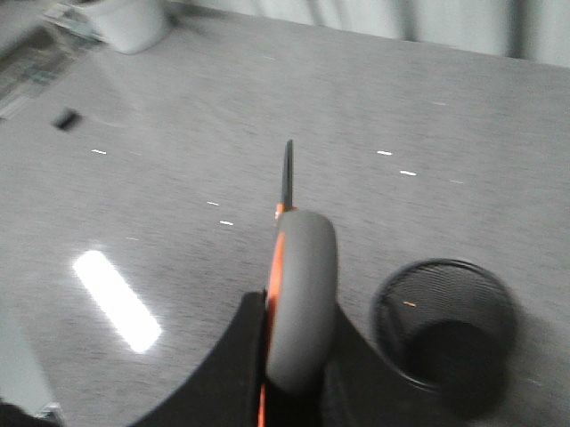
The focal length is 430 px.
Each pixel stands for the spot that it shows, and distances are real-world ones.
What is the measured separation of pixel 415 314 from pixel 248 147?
356 millimetres

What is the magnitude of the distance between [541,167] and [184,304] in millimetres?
395

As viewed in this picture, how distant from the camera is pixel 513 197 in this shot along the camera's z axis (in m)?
0.424

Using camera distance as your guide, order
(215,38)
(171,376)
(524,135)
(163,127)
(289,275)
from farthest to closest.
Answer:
1. (215,38)
2. (163,127)
3. (524,135)
4. (171,376)
5. (289,275)

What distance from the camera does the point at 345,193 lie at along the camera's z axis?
0.502 metres

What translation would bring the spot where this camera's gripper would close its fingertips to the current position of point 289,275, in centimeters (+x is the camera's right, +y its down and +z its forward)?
(-0.1, -1.9, -3.7)

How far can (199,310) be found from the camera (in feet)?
1.539

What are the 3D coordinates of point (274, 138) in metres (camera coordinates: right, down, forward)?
(-0.019, -0.093, 0.612)

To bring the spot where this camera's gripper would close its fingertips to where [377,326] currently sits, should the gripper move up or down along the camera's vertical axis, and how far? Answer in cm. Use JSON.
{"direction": "down", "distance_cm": 5.0}

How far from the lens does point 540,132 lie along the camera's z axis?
460 mm

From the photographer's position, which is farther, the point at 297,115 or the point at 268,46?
the point at 268,46

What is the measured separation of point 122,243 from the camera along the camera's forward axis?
1.915 feet

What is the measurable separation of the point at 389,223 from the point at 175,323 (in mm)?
252

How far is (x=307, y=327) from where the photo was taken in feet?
0.252

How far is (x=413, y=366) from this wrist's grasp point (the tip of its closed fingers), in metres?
0.272

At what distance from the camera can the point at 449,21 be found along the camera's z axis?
55.6cm

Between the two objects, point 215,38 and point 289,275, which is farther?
point 215,38

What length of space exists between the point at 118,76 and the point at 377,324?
33.48 inches

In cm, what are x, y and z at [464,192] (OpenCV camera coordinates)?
(18.0, -1.2, 44.7)

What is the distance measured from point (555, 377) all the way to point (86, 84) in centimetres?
99.5

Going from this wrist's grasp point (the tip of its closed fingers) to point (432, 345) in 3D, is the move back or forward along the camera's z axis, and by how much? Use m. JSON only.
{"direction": "forward", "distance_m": 0.239}

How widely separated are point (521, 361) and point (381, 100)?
363 millimetres

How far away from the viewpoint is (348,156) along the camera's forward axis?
0.539 meters

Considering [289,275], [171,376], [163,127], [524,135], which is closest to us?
[289,275]

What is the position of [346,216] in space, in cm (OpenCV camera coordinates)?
(6.3, 1.4, 48.0)

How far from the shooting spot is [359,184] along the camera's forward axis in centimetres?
50.4
